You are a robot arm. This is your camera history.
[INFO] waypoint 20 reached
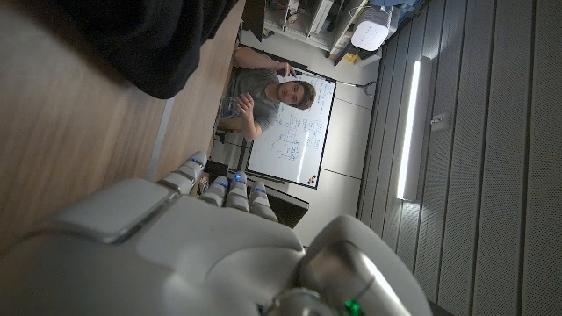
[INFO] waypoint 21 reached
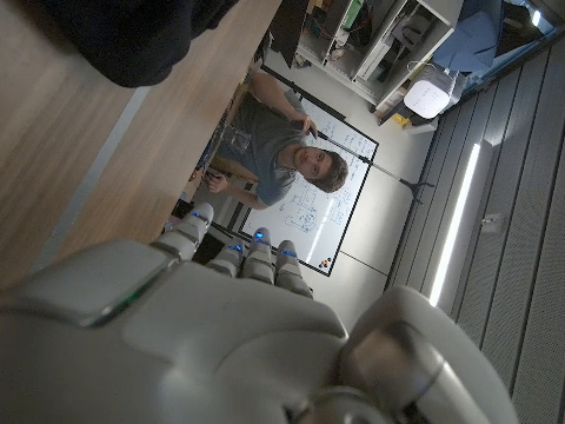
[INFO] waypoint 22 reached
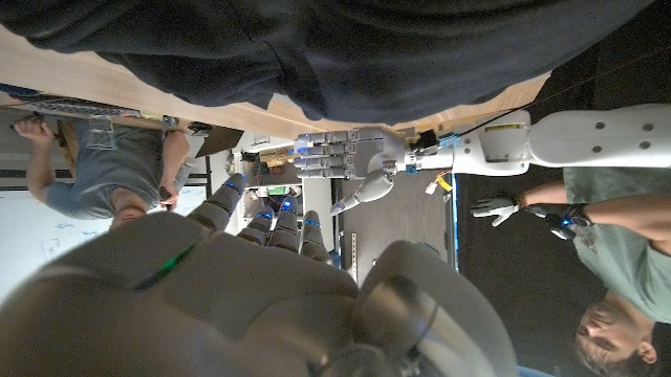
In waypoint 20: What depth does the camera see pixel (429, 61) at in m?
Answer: Looking through the camera, pixel (429, 61) is about 1.78 metres away.
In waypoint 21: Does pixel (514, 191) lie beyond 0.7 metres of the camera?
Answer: Yes.
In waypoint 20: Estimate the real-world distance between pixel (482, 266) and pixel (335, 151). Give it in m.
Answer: The distance of pixel (482, 266) from pixel (335, 151) is about 1.50 metres.
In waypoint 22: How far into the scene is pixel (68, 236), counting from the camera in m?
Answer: The distance between the lens and pixel (68, 236) is 1.37 metres.
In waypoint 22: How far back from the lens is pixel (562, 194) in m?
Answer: Pixel (562, 194) has a depth from the camera of 1.42 metres.
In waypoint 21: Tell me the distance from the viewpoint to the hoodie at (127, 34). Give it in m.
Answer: The hoodie at (127, 34) sits 0.16 metres from the camera.
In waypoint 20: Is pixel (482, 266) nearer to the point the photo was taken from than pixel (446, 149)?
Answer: Yes.
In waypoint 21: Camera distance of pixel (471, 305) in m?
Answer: Pixel (471, 305) appears at a camera distance of 1.44 metres.
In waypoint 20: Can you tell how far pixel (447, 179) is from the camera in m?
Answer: Seen from the camera, pixel (447, 179) lies at a depth of 1.41 metres.
